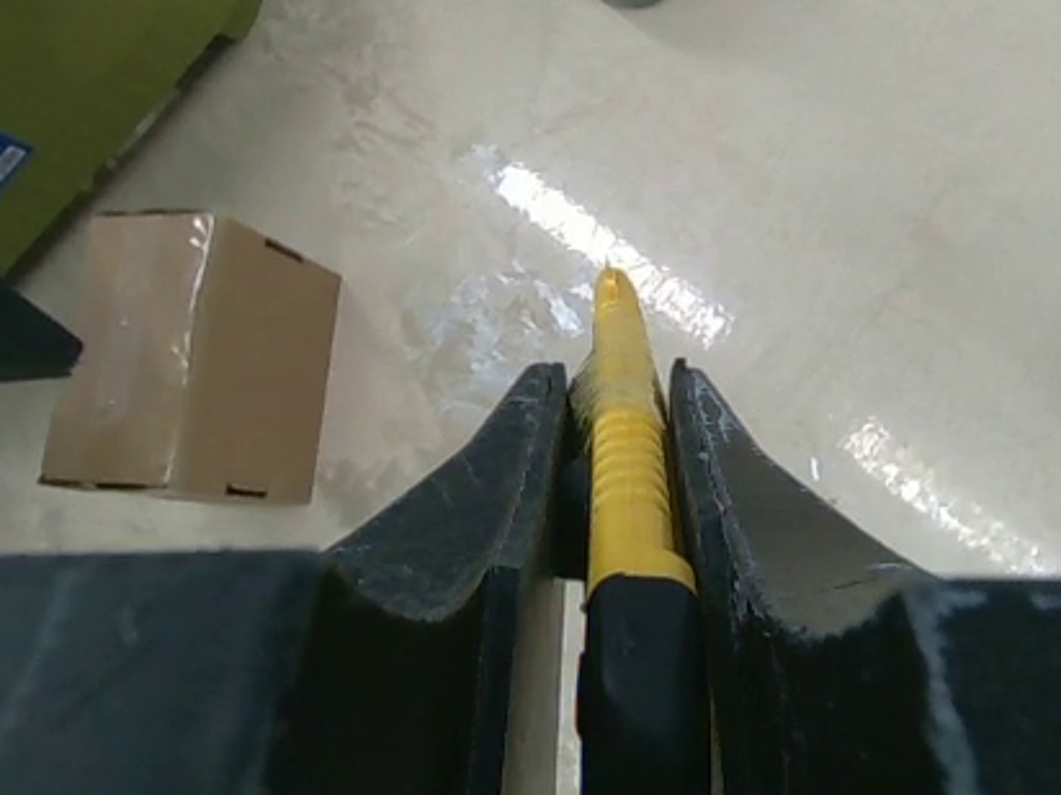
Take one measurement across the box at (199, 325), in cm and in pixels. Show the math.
Real span ≈ 10.8 cm
Endpoints: (175, 494), (215, 217)
Span in the image = √((215 - 175)² + (494 - 217)²) = 280 px
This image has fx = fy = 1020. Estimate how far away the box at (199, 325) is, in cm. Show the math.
Distance = focal length × real span / span in the image = 1020 × 10.8 / 280 = 39.3 cm
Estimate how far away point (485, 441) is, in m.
0.111
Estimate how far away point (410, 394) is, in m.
0.471
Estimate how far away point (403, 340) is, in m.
0.480
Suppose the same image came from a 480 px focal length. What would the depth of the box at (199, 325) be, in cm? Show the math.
Distance = focal length × real span / span in the image = 480 × 10.8 / 280 = 18.5 cm
